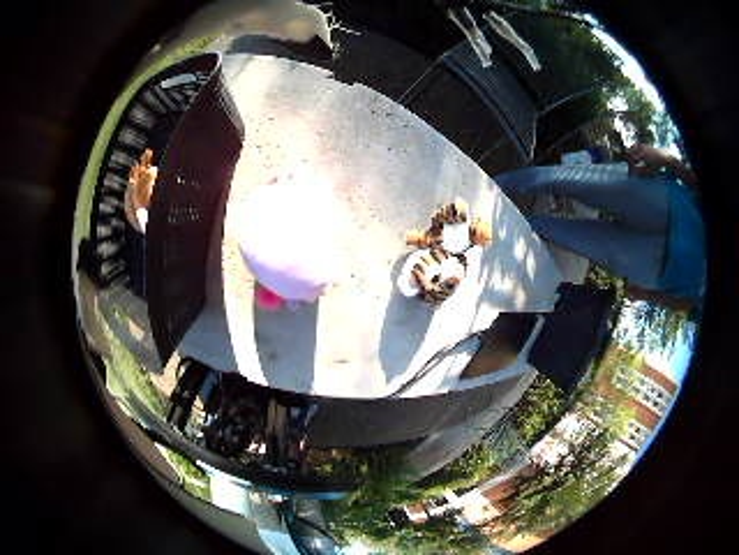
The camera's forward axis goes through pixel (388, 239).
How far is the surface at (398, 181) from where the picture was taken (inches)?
10.4 in.
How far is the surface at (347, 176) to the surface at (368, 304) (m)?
0.205 m.
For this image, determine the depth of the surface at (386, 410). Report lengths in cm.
109.1 cm.
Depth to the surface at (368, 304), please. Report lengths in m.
0.287 m.
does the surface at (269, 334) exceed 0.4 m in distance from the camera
No.
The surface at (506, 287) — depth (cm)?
41.5 cm.
